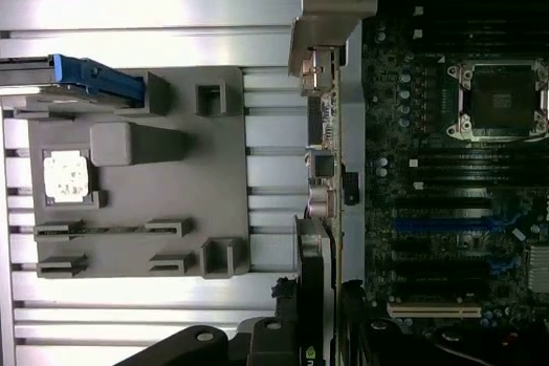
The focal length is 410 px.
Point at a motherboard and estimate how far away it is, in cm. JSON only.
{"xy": [498, 176], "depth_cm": 38.7}
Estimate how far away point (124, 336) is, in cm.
42.9
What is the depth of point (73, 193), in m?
0.400
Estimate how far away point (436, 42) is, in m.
0.379
